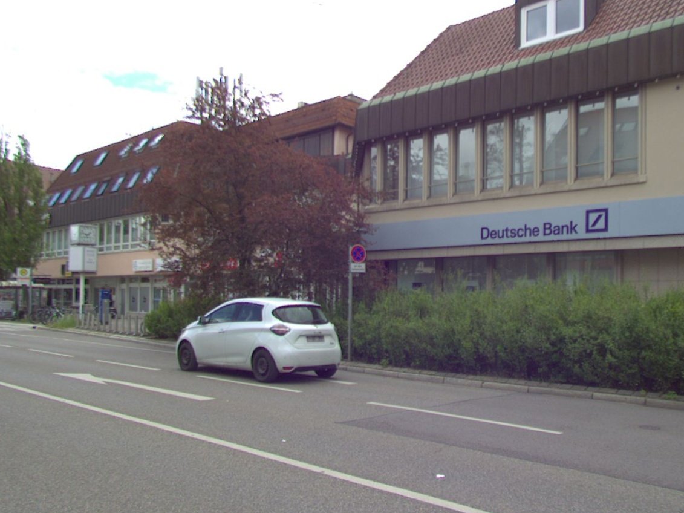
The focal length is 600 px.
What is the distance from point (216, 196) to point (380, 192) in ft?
18.4

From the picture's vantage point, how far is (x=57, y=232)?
169 ft

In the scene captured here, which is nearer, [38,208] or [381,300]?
[381,300]

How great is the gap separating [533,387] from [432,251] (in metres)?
9.50

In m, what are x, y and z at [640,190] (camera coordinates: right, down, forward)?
(7.63, -1.65, 14.96)

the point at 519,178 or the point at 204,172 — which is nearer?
the point at 519,178

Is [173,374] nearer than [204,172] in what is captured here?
Yes

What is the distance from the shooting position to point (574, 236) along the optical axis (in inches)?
630

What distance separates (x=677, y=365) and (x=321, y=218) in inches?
460

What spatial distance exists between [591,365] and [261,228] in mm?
10301

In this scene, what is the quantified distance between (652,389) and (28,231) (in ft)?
135

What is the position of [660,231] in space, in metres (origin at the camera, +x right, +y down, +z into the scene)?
(7.92, -0.60, 14.46)

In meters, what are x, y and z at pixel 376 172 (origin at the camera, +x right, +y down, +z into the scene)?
(1.26, -2.88, 21.34)

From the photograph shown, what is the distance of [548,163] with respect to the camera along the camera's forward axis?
17274 millimetres

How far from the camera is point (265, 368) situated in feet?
35.7

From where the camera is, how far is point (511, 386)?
10.5 metres

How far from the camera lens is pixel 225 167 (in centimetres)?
1822

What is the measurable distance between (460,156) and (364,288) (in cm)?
570

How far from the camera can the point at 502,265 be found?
19.2m

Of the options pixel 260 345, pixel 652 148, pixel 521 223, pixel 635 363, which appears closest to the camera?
pixel 635 363

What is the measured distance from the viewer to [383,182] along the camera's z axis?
21408 millimetres

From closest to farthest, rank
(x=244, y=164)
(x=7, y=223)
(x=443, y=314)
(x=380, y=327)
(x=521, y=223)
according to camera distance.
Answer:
1. (x=443, y=314)
2. (x=380, y=327)
3. (x=521, y=223)
4. (x=244, y=164)
5. (x=7, y=223)

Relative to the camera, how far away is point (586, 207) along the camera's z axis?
623 inches
